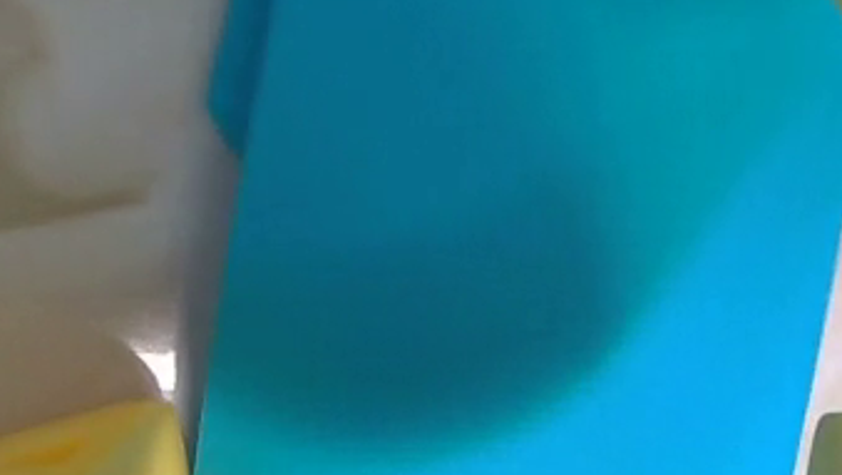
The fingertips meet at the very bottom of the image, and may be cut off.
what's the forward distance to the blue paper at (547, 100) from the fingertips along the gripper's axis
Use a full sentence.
Measured along the approach axis, the fingertips are short of the blue paper at (547, 100) by 24 mm.

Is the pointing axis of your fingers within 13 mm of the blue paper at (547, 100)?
No.

